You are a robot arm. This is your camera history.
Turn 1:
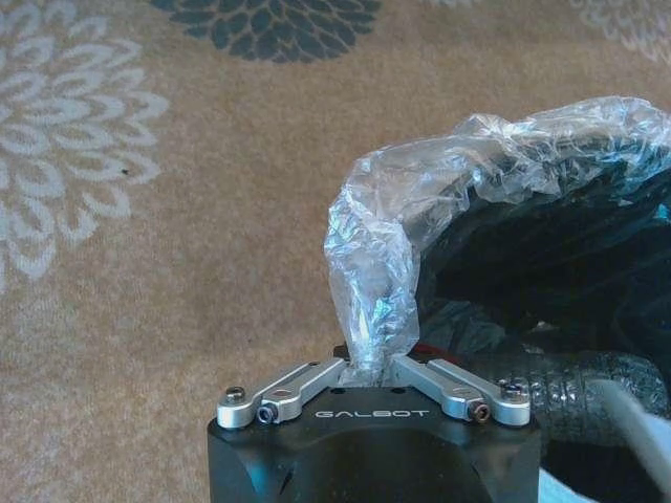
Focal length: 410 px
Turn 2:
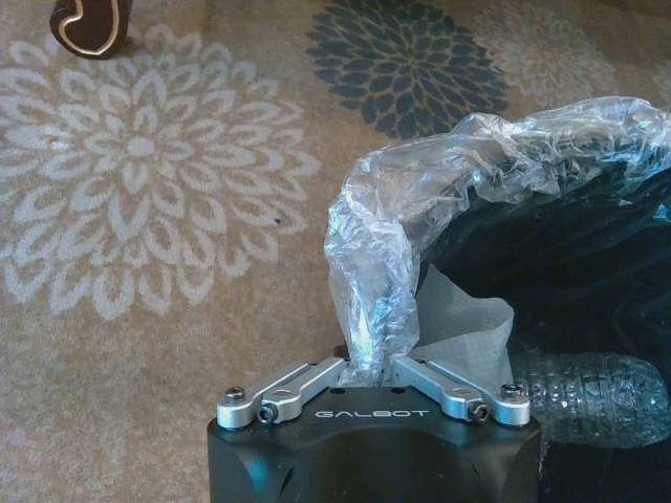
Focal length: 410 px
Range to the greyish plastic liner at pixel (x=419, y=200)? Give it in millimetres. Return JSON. {"answer_mm": 168}
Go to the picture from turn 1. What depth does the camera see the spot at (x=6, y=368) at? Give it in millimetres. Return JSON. {"answer_mm": 373}
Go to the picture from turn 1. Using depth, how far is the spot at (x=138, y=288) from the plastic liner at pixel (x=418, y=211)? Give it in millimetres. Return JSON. {"answer_mm": 352}
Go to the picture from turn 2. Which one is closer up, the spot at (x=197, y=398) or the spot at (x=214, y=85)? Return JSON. {"answer": "spot at (x=197, y=398)"}
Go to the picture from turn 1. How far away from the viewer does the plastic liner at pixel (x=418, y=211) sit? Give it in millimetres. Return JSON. {"answer_mm": 173}
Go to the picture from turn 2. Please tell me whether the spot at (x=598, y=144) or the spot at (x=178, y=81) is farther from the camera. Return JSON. {"answer": "spot at (x=178, y=81)"}
